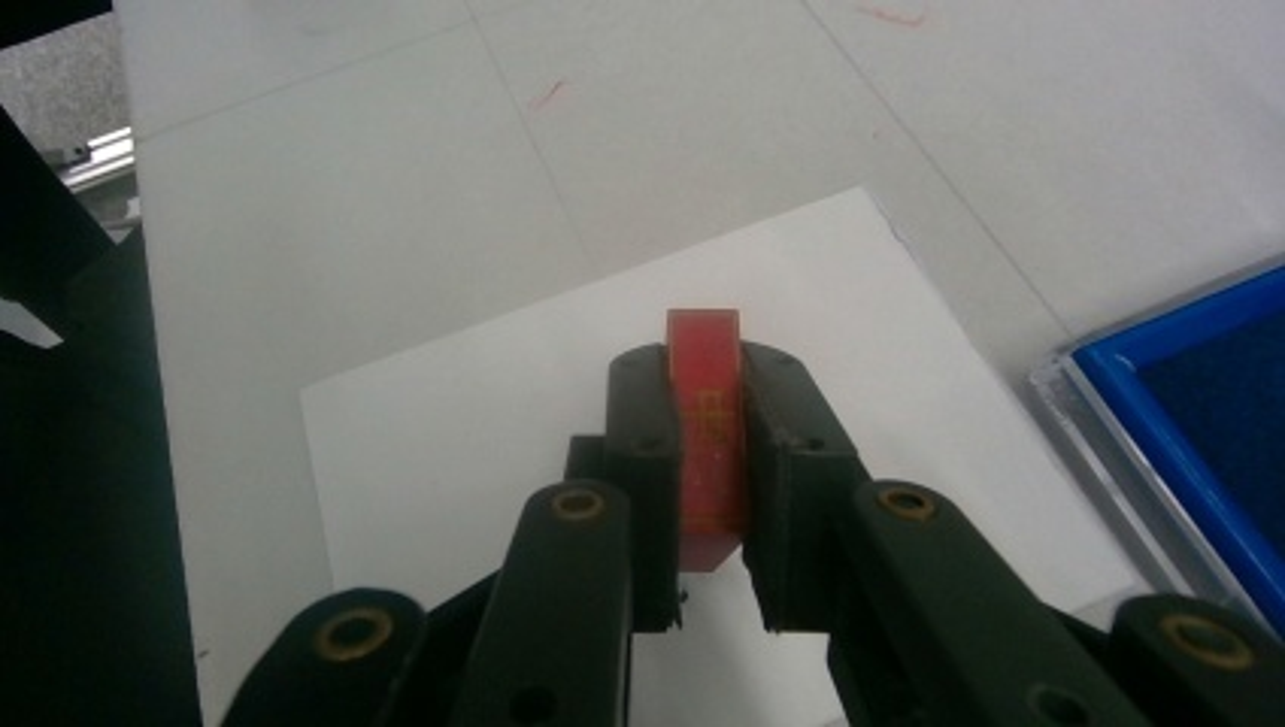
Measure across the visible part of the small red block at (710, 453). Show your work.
Actual size ~ 3.9 cm
Edge pixels: (701, 311), (717, 565)
Apparent size = sqrt((717 - 701)**2 + (565 - 311)**2) = 255 px
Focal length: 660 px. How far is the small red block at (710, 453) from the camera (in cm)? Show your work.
Distance from the camera = focal length * actual size / apparent size = 660 * 3.9 / 255 = 10.1 cm
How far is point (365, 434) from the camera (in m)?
0.151
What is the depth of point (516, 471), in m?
0.145
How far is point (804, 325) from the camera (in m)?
0.154
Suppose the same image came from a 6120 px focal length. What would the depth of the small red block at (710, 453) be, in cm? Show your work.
Distance from the camera = focal length * actual size / apparent size = 6120 * 3.9 / 255 = 93.6 cm
